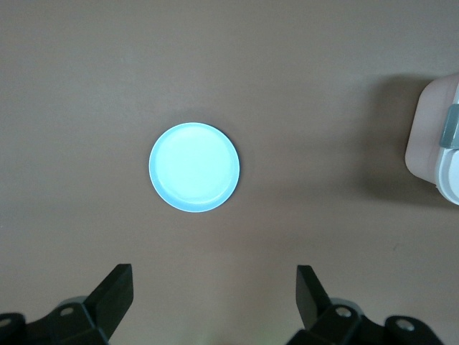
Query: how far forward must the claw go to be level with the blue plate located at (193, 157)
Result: approximately 0.423 m
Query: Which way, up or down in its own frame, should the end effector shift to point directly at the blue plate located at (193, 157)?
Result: up
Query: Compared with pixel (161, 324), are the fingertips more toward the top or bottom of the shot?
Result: top
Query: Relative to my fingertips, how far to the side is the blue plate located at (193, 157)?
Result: left: 0.069 m
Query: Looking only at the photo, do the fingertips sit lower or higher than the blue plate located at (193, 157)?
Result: lower
